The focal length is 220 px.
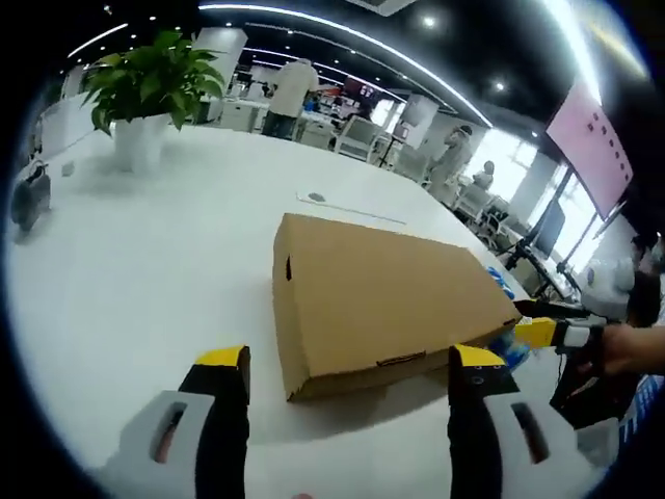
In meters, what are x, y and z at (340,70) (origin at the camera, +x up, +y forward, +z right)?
(5.376, 4.803, -0.159)

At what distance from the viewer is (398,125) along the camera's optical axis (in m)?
3.128

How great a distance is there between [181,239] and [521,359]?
53.8 centimetres

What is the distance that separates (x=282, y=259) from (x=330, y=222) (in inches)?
2.42

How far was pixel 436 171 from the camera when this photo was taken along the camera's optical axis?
310.4 cm

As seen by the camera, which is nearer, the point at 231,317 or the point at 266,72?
the point at 231,317

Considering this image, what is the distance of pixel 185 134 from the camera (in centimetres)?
56.2

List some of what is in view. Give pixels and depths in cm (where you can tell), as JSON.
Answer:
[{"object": "potted plant", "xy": [145, 88]}, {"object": "white table", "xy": [156, 260]}, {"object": "brown cardboard shoe box", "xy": [384, 296], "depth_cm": 16.3}]

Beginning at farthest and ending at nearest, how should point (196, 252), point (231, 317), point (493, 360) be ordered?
point (196, 252)
point (231, 317)
point (493, 360)

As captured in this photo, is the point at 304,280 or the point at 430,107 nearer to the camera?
the point at 304,280

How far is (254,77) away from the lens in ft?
13.427

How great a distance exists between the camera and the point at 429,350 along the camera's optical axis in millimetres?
135

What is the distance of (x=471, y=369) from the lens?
0.267 ft

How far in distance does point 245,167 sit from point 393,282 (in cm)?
48.2

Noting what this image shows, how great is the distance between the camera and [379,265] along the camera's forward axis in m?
0.191

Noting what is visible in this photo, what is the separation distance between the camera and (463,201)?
338.1cm

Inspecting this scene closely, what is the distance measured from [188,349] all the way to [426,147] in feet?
23.030

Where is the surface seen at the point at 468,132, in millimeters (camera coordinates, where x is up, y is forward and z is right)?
(1894, 2681, 1923)
